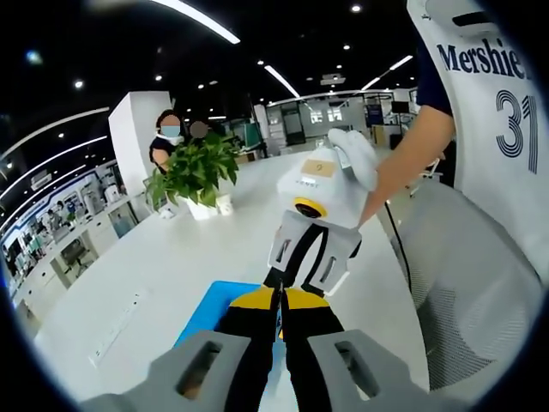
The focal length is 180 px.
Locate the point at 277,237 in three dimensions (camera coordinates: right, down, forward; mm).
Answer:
(0, 33, 195)

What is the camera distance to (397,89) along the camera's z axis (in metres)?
3.999

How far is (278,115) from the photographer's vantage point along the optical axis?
522.7cm

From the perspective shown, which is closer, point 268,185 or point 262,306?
point 262,306

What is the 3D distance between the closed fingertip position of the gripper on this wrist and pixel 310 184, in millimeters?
79

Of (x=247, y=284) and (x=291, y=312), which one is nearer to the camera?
(x=291, y=312)

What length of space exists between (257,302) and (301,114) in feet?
19.334

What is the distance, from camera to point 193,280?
14.72 inches

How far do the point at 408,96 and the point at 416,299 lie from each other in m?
6.695

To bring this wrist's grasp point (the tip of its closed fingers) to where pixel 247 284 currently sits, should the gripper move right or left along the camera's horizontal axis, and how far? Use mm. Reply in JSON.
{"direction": "left", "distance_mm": 53}

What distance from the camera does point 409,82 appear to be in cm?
347.6

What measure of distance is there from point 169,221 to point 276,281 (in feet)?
2.657

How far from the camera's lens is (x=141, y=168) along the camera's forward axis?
7.882ft

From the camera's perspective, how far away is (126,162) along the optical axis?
2.389 metres

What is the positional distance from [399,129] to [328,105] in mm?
2303

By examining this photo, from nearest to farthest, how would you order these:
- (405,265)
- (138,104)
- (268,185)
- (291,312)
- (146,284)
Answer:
1. (291,312)
2. (405,265)
3. (146,284)
4. (268,185)
5. (138,104)

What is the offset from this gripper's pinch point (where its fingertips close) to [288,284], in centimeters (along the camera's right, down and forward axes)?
(0.8, 2.1, 5.9)

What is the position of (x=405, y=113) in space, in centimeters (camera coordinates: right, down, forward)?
(332.3, -242.7, 337.3)

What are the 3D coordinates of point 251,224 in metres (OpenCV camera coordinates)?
(-0.083, 0.056, 0.577)

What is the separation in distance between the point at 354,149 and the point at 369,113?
6.130 m

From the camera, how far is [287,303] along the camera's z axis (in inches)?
3.70

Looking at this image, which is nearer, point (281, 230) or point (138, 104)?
point (281, 230)

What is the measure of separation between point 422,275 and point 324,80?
18.907ft

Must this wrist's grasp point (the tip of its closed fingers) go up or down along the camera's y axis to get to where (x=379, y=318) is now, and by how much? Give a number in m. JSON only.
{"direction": "down", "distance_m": 0.111}

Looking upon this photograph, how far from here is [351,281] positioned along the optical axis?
0.947 feet

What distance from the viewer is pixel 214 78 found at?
310.4cm

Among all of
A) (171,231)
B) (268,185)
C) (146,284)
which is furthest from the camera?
(268,185)
